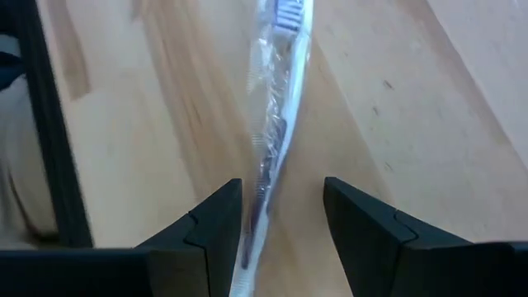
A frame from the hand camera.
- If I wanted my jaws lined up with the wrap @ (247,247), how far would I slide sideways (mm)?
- Left by 17 mm
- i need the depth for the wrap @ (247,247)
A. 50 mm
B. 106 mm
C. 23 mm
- B
